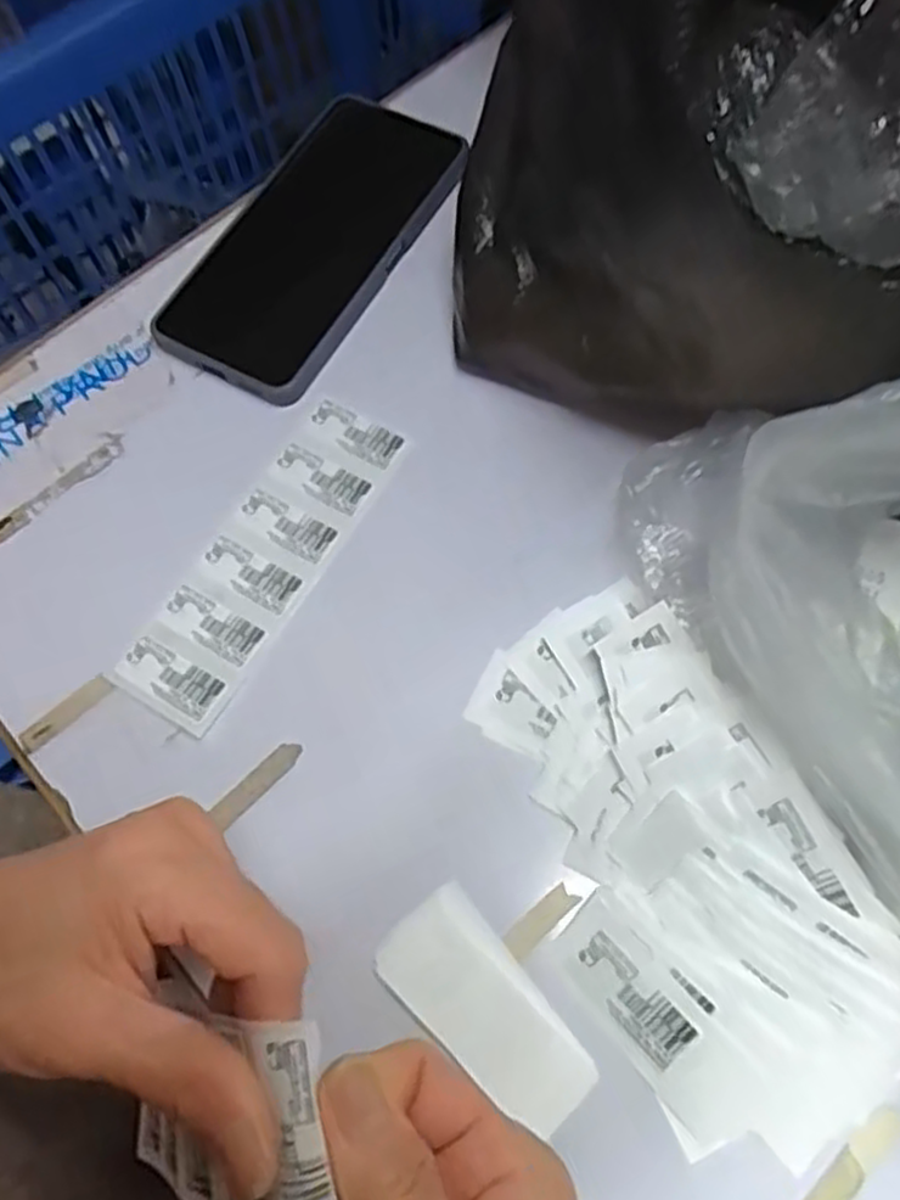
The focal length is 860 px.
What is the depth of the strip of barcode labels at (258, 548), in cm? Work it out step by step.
Edge pixels: (364, 419), (154, 710)
True span: about 14.8 cm
Span in pixels = sqrt((364 - 154)^2 + (710 - 419)^2) = 359 px
Distance = focal length * true span / span in pixels = 860 * 14.8 / 359 = 35.5 cm
